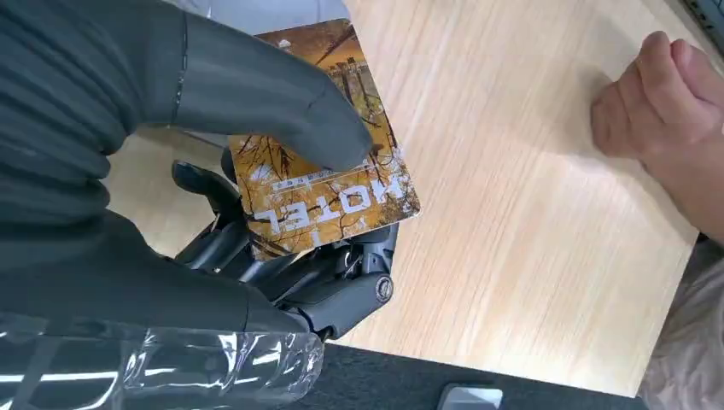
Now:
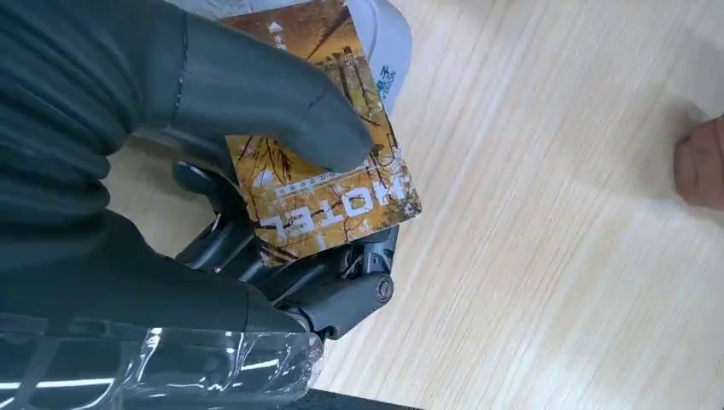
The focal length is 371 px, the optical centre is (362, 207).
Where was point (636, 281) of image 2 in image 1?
[571, 227]
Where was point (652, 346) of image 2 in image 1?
[591, 287]
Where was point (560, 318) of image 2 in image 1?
[510, 262]
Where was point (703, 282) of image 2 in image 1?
[626, 227]
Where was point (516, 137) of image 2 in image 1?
[456, 96]
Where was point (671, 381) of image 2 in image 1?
[609, 319]
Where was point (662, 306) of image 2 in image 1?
[596, 250]
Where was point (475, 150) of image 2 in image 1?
[423, 107]
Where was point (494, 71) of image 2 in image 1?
[433, 36]
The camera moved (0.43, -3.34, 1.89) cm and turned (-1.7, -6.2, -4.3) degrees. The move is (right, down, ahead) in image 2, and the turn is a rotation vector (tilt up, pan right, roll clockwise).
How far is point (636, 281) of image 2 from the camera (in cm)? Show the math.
In image 1: (571, 227)
Lens distortion: small
With the camera's turn undone = (571, 227) rotated by (1.7, 6.2, 4.3) degrees = (625, 235)
Disparity in y = 235 - 281 = -46 px
Pixels from centre = 235 - 207 = 28 px
Depth = (focal length × move down - pixels from centre × move ahead) / disparity = (371 × (-3.34) - 28 × 1.89) / (-46) = (-1239.14 - 52.92) / (-46) = -1292.06 / (-46) = 28.1 cm
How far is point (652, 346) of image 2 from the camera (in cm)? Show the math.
In image 1: (591, 287)
Lens distortion: small
With the camera's turn undone = (591, 287) rotated by (1.7, 6.2, 4.3) degrees = (642, 301)
Disparity in y = 301 - 346 = -45 px
Pixels from centre = 301 - 207 = 94 px
Depth = (focal length × move down - pixels from centre × move ahead) / disparity = (371 × (-3.34) - 94 × 1.89) / (-45) = (-1239.14 - 177.66) / (-45) = -1416.8 / (-45) = 31.5 cm
